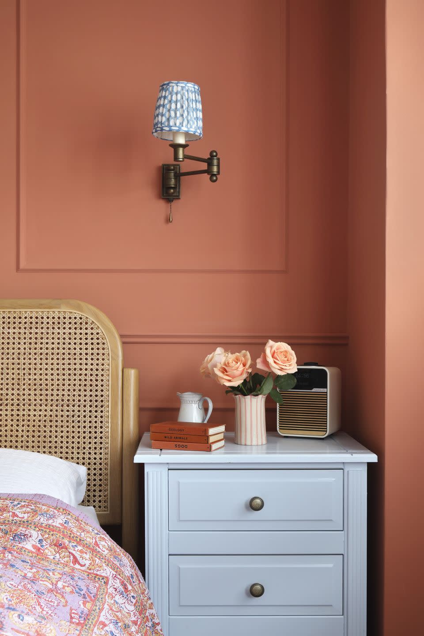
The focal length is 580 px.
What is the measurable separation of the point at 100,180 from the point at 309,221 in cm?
78

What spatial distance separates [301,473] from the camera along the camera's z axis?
5.60 ft

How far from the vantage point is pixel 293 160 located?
2.13 m

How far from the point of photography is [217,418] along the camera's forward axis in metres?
2.12

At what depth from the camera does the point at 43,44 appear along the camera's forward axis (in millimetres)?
2113

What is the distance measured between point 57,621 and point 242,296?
1308 mm

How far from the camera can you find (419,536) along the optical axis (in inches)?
65.6

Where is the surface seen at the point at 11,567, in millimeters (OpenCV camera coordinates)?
(-394, 491, 1142)

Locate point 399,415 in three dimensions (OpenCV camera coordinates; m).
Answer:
(0.54, 0.28, 1.68)

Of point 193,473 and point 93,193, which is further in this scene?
point 93,193

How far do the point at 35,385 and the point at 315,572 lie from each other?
1070 mm

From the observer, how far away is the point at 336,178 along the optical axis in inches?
84.1

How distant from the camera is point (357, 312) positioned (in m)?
2.01

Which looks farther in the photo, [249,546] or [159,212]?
[159,212]

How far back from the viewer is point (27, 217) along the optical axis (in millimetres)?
2121

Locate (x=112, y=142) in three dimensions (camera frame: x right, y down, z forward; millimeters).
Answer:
(-363, -642, 2125)

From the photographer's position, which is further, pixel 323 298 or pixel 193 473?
pixel 323 298

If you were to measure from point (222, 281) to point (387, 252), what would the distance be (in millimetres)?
638

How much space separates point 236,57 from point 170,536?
1.66 metres

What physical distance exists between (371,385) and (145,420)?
32.4 inches

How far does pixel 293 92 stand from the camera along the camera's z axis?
7.00ft
